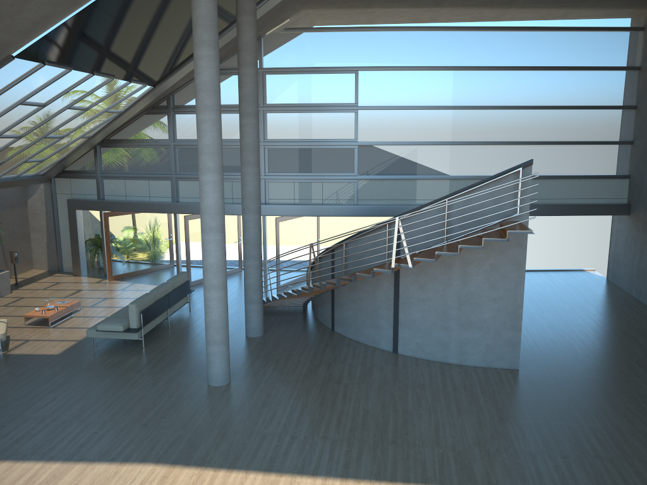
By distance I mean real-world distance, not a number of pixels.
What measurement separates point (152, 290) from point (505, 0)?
10266 mm

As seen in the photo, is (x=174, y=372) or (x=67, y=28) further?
(x=174, y=372)

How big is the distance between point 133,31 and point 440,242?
21.6 ft

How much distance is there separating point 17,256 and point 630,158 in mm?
16671

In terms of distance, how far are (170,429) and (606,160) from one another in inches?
503

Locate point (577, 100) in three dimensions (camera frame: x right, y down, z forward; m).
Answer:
(6.53, -3.65, 14.42)

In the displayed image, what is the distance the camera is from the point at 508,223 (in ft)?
29.3

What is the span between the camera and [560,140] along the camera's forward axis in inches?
573

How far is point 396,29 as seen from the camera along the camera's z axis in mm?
13909

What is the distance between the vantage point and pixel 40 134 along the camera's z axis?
1263cm

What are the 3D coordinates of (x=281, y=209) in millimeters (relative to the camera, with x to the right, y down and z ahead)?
(-1102, -870, 14691)

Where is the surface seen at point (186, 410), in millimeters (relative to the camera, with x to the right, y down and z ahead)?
(-2041, 2503, 8359)

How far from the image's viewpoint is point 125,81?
12.2 m

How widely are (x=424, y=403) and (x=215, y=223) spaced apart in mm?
4234

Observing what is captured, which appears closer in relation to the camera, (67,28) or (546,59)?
(67,28)

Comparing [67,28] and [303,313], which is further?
[303,313]

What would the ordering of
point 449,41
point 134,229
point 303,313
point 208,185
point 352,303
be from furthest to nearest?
1. point 134,229
2. point 449,41
3. point 303,313
4. point 352,303
5. point 208,185

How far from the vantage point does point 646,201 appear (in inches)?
540

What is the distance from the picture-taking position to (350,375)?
957 centimetres

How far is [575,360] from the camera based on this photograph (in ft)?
33.5

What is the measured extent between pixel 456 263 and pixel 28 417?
713cm

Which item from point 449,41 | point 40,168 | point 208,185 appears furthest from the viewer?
point 40,168

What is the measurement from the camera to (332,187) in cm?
1475
